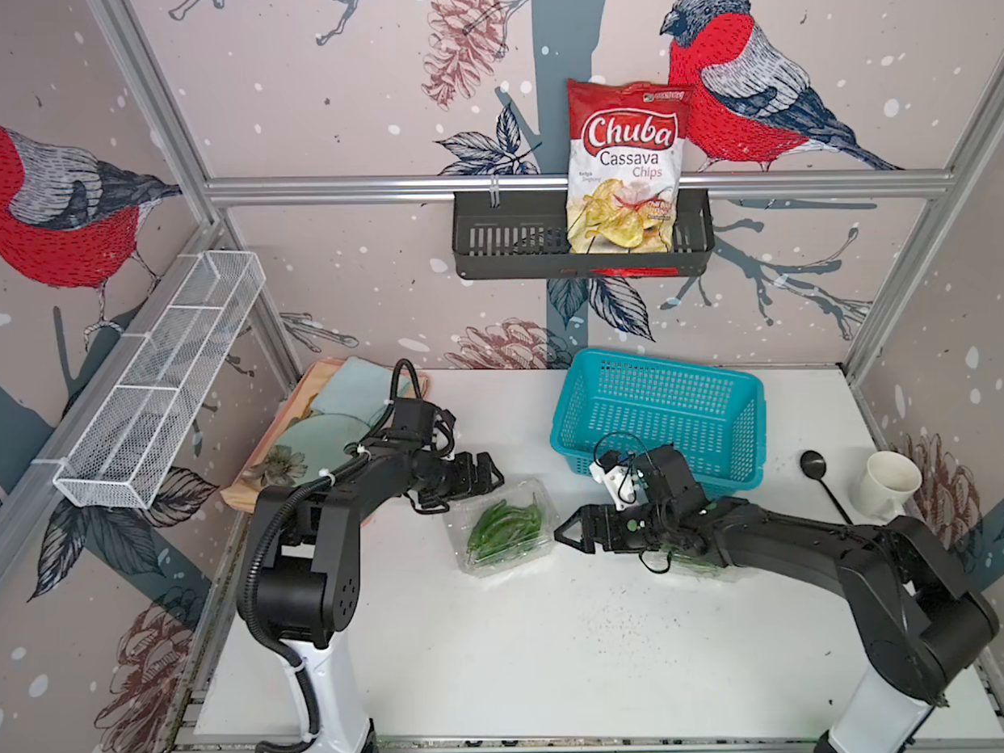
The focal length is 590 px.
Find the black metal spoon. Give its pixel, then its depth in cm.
(811, 462), 105.4 cm
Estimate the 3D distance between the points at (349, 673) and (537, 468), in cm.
52.0
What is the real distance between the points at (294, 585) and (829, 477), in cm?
92.4
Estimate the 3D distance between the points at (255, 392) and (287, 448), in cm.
14.6
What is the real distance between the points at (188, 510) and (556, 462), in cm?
60.4
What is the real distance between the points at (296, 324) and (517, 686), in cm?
80.6
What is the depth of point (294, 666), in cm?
54.5
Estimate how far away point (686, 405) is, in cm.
113.8
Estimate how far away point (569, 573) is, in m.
0.94
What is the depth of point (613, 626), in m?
0.89
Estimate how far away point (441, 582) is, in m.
0.92
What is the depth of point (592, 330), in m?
1.21
